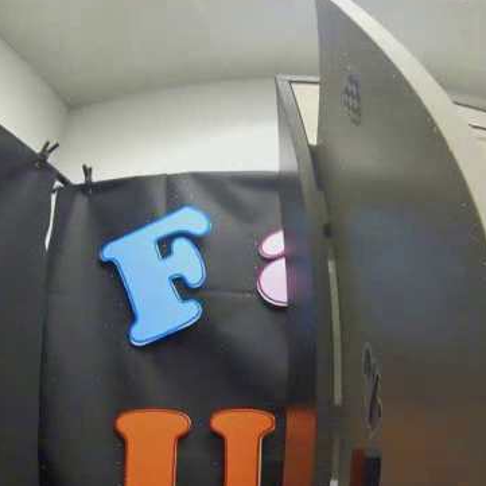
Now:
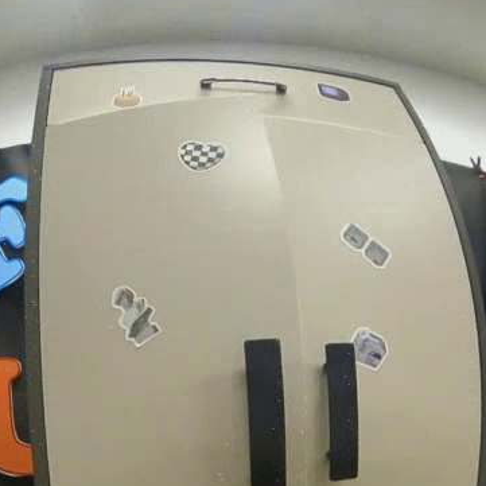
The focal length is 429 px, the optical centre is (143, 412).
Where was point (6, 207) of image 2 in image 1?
[180, 240]
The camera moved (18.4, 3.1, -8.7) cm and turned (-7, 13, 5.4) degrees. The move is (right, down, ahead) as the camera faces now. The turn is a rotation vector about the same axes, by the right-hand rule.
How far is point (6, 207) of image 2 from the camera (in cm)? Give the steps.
Same point in image 1: (180, 240)
Lens distortion: too large to triangulate
Estimated depth: about 93.9 cm
